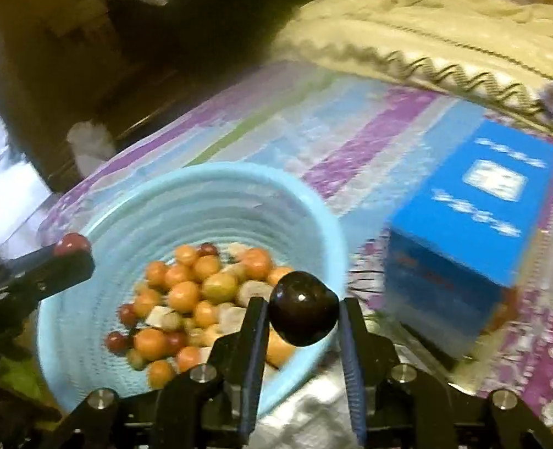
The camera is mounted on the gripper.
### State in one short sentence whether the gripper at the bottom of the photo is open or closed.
The gripper is closed around a dark round object.

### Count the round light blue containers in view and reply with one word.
One

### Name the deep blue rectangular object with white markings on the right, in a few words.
A blue box

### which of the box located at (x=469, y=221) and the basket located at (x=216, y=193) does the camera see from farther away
The basket.

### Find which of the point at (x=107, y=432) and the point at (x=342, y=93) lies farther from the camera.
The point at (x=342, y=93).

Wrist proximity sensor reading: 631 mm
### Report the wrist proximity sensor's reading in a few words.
631 mm

